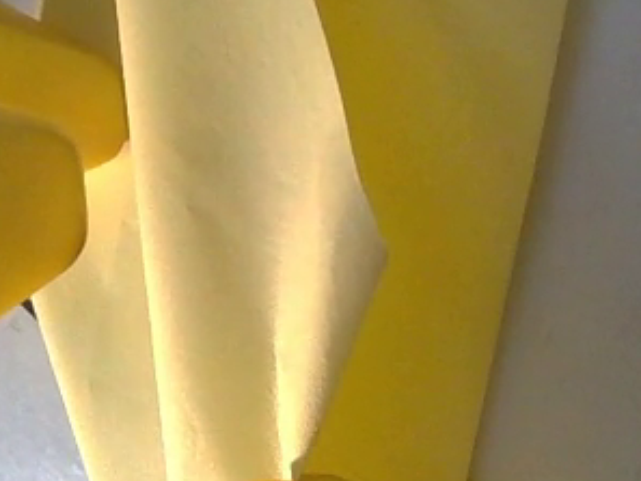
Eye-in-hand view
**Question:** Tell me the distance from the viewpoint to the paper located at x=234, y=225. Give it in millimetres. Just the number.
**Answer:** 109

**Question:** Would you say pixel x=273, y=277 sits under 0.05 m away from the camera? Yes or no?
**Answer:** no

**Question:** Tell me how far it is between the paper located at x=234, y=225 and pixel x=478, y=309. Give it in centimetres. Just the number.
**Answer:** 3

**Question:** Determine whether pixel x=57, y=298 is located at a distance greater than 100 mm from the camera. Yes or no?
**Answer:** yes

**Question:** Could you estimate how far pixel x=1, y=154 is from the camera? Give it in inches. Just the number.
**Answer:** 3

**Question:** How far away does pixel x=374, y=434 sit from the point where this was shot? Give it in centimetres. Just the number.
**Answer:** 11

